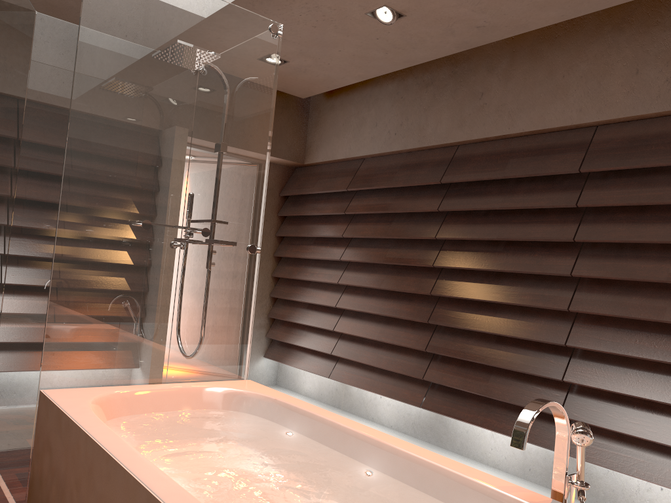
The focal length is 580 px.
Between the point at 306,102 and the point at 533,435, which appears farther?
the point at 306,102

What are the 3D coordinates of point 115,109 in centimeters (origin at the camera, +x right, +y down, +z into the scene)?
(-87, -57, 231)

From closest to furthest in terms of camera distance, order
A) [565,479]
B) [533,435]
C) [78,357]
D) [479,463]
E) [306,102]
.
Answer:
[565,479] < [78,357] < [533,435] < [479,463] < [306,102]

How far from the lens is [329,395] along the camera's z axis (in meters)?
4.88

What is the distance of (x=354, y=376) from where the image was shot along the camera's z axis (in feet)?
14.6

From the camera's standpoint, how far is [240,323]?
2698mm

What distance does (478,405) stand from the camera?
358 cm

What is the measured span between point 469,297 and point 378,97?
1867 millimetres

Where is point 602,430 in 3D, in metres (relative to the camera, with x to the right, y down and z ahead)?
(1.38, 0.93, 3.01)

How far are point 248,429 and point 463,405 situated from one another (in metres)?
1.88

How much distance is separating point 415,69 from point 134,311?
9.47 feet

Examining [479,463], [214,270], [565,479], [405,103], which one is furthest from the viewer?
[405,103]

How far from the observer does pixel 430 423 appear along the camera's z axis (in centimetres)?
401

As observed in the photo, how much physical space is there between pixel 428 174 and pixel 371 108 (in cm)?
93

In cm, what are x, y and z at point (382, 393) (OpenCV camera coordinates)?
(33, 102, 415)

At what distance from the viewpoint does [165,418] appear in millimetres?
2239

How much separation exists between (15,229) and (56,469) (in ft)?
4.76

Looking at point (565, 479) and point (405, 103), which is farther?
point (405, 103)

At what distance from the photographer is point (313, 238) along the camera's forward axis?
5.14 m

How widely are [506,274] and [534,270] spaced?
0.87 ft

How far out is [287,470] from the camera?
1787 millimetres

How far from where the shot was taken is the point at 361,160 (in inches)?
189

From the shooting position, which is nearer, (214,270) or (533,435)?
(214,270)
